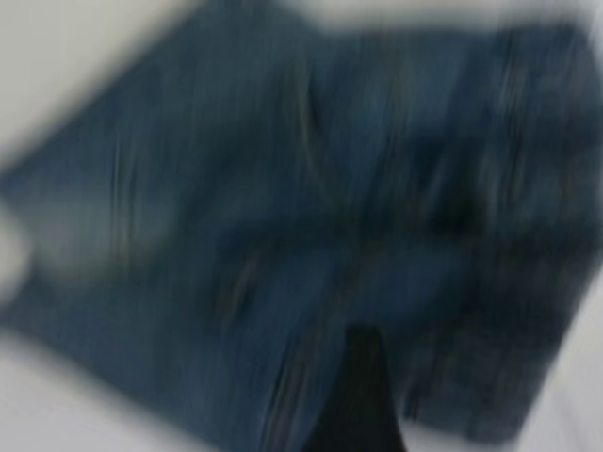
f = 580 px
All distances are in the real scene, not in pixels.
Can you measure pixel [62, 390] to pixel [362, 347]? Estimated: 23.2 cm.
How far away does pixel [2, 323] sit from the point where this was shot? Maybe 29.8 cm.
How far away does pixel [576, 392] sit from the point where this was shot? It's about 30.0 cm away.
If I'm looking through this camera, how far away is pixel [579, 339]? Roughly 30.3 cm from the viewpoint.
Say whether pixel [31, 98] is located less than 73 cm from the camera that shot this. Yes.
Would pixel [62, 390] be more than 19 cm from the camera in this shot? Yes.
